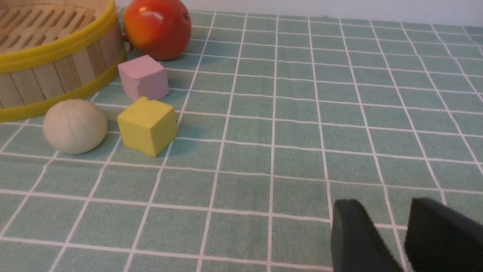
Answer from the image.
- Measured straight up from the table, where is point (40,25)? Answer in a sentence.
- It's 2.8 centimeters up.
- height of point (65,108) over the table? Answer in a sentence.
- It's 4.0 centimeters up.
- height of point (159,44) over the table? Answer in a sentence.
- Its height is 3.4 centimeters.
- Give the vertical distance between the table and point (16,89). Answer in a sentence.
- It's 3.3 centimeters up.
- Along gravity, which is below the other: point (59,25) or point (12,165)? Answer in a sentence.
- It's point (12,165).
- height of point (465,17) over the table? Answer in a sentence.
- Its height is 1.7 centimeters.
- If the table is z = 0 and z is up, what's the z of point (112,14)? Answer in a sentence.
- Its height is 6.3 centimeters.
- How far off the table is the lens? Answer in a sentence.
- It's 22.7 centimeters up.
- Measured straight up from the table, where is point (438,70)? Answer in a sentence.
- Its height is 0.0 centimeters.
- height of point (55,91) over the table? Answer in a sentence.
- Its height is 2.0 centimeters.
